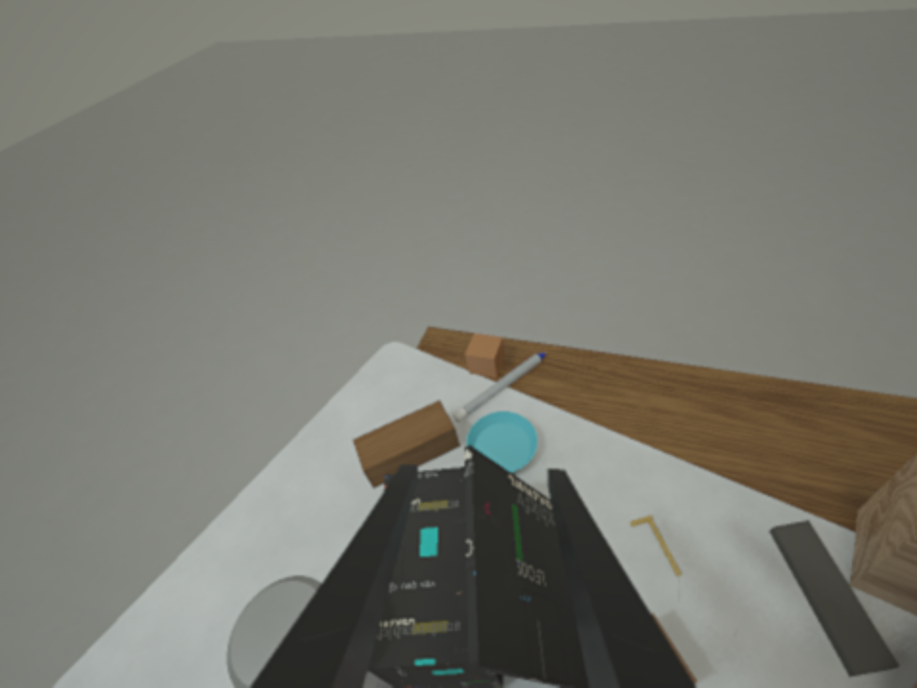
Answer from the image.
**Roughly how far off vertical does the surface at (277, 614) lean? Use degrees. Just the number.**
90

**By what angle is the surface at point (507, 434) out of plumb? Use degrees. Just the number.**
89

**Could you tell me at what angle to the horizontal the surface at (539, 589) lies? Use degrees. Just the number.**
61

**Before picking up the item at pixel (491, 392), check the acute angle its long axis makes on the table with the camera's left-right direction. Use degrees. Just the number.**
37

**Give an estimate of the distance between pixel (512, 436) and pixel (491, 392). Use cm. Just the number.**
5.1

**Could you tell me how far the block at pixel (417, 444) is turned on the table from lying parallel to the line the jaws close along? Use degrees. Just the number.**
27

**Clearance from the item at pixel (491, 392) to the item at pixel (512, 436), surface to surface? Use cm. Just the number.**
1.8

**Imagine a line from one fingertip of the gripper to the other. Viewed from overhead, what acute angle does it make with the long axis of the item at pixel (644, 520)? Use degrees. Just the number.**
74

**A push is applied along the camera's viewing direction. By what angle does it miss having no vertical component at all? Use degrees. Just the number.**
46

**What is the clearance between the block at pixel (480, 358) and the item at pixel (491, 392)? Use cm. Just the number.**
0.8

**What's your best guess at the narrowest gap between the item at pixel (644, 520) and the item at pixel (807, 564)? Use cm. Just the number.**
7.4

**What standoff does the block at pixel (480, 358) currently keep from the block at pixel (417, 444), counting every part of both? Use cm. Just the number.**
5.8

